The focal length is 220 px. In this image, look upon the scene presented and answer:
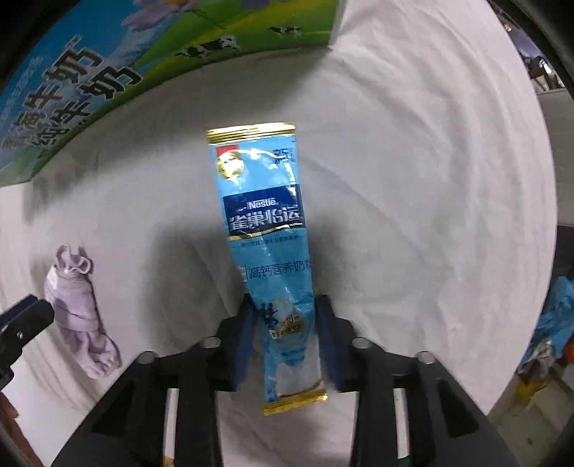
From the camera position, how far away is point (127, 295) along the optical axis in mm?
110

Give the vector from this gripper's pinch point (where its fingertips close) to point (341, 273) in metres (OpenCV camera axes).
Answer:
(0.028, -0.020, -0.013)

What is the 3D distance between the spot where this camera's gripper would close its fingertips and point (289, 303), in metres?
0.032

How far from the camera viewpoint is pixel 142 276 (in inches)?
4.32

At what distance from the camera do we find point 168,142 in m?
0.103

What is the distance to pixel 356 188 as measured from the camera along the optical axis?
11.0 centimetres

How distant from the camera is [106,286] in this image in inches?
4.28

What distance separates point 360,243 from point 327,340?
0.181 ft

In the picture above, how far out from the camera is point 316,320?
10.1 centimetres

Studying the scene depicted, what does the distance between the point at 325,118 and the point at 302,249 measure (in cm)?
7.2

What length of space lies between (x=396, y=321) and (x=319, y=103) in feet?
0.435

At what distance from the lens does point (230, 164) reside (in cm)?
8.1

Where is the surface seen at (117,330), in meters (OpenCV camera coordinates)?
(-0.119, 0.062, 0.111)

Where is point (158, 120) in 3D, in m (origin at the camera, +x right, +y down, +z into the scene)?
(-0.078, -0.073, 0.101)

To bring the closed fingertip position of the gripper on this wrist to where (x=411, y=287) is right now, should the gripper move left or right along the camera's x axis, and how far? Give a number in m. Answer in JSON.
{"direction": "right", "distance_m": 0.072}

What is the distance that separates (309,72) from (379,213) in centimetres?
9.1

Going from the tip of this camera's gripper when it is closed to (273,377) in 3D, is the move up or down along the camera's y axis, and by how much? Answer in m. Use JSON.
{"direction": "down", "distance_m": 0.038}

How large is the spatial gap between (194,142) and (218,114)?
0.021m

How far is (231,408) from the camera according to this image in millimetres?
114

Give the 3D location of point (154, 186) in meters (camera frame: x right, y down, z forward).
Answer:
(-0.075, -0.032, 0.106)

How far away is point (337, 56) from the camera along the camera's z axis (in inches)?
3.83

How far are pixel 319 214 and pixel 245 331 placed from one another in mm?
68
